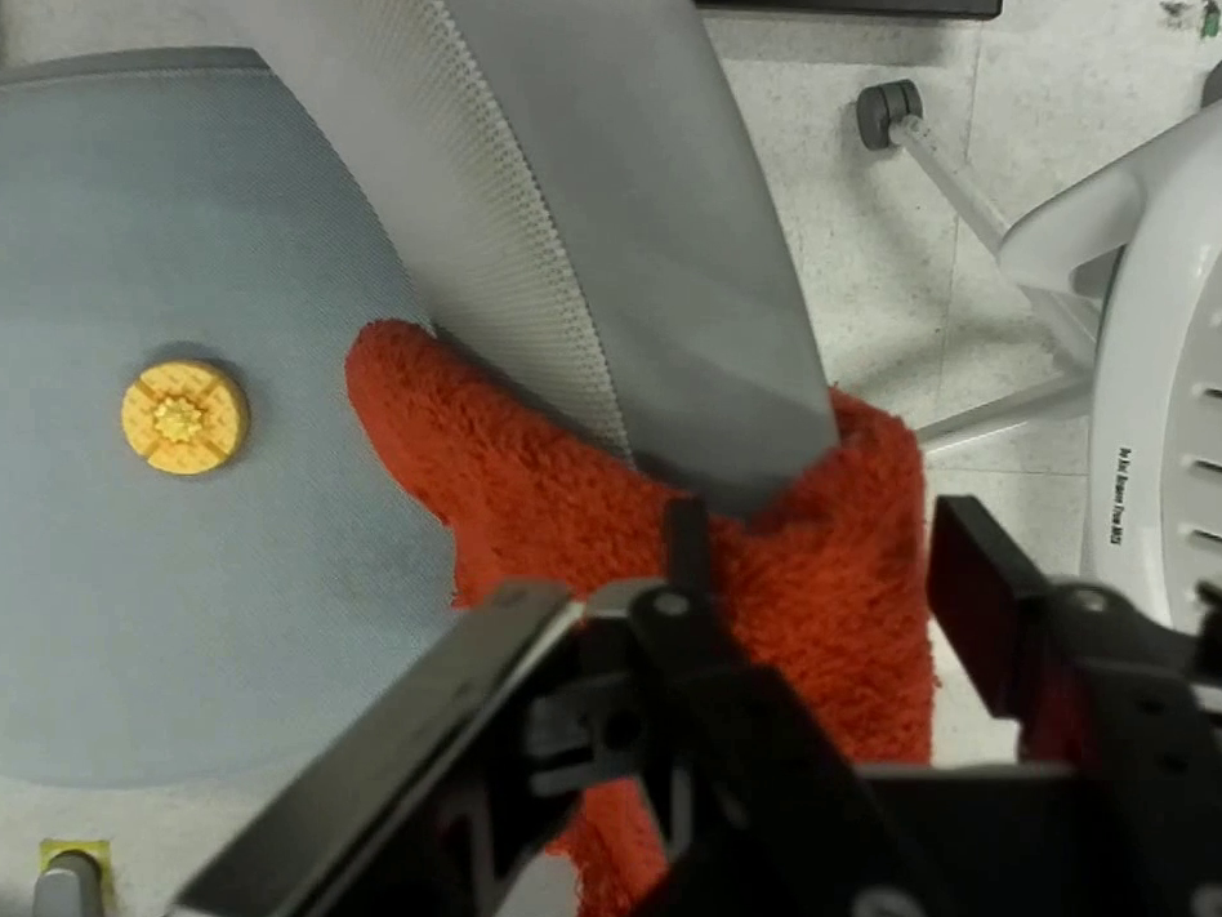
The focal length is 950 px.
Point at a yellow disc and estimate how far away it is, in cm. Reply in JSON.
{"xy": [184, 418], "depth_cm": 59.3}
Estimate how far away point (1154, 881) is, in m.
0.07
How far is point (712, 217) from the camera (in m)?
0.17
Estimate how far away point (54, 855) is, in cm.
115.9
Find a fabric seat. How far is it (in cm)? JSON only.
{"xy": [101, 577], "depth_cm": 62.7}
